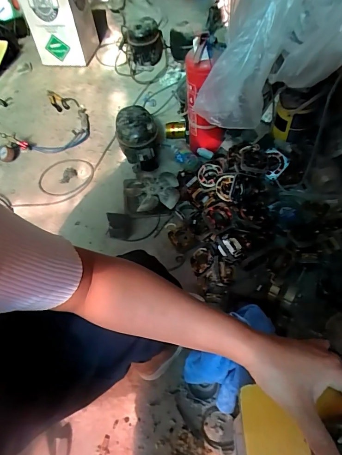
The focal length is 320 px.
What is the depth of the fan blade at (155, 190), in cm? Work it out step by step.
Opposite edges: (124, 192), (179, 192)
True size ≈ 18.6 cm
Apparent size = 179 - 124 = 55 px
Depth = focal length × true size / apparent size = 320 × 18.6 / 55 = 108.2 cm
